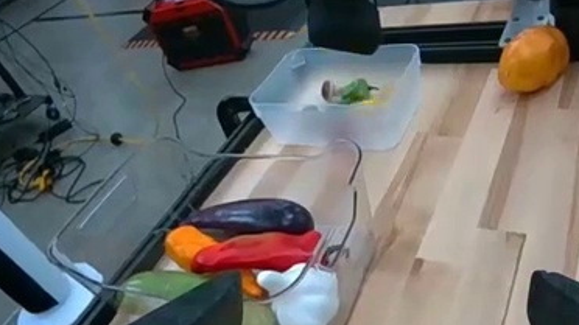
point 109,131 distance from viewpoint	299.3 centimeters
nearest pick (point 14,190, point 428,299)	Point 428,299
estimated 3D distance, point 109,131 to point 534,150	280.3 centimeters
